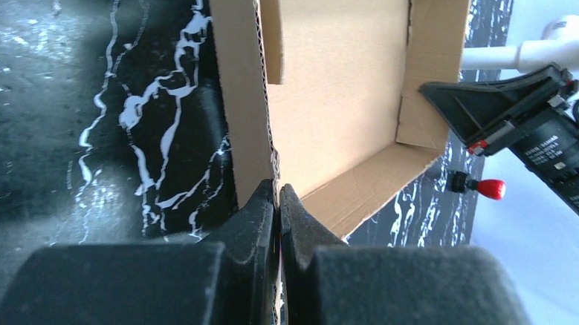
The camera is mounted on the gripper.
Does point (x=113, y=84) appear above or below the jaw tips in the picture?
above
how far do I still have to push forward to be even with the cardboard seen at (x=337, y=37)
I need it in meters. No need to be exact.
0.18
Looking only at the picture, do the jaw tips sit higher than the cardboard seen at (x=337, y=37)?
no
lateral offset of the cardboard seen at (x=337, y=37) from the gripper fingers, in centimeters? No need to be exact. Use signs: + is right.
5
